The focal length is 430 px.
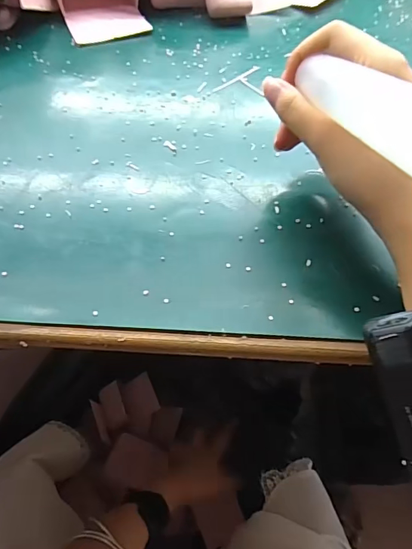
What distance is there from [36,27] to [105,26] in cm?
6.0

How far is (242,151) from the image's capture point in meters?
0.312

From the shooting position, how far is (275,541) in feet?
1.327

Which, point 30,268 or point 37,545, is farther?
point 37,545

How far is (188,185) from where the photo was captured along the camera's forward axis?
289 mm

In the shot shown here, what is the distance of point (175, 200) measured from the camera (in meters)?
0.281

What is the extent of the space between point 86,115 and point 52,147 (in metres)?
0.040

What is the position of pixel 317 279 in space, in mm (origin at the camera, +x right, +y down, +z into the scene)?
(64, 3, 250)

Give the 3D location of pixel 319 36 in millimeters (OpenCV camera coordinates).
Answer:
(61, -128, 235)

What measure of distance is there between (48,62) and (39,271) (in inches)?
8.41

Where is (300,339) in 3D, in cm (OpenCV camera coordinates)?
(5.0, 3.4, 22.8)

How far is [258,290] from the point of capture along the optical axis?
0.800ft

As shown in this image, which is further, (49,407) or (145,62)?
(49,407)

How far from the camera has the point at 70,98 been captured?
336mm

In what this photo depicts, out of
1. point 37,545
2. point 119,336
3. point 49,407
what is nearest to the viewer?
point 119,336

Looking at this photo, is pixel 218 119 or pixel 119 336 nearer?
pixel 119 336

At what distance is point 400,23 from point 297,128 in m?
0.287

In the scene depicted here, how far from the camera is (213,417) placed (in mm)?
698

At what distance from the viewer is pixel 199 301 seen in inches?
9.36

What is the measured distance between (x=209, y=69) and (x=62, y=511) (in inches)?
18.15

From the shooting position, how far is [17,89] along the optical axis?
34.0 centimetres

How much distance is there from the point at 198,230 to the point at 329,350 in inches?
4.17

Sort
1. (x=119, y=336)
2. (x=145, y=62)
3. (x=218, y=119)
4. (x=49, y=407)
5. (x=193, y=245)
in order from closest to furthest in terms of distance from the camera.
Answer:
(x=119, y=336) → (x=193, y=245) → (x=218, y=119) → (x=145, y=62) → (x=49, y=407)
